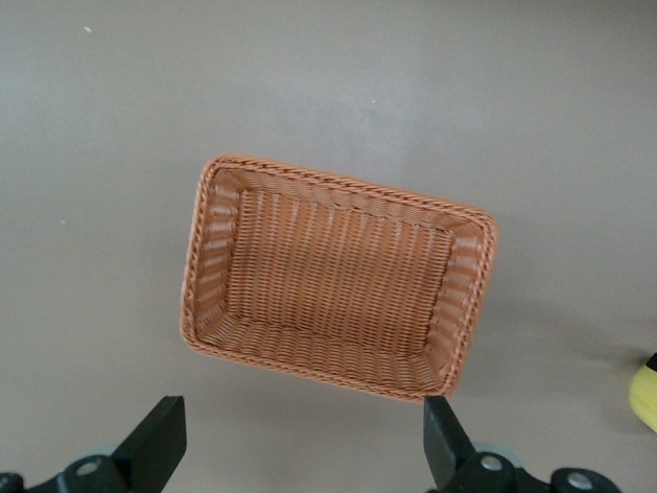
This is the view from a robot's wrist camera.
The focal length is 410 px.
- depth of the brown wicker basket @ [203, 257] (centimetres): 48.0
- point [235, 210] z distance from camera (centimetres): 51.3
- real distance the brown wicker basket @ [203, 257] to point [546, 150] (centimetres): 43.6
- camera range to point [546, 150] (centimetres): 49.1
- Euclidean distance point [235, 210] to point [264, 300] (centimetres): 12.3
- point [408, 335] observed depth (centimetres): 53.2
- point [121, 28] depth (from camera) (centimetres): 49.6
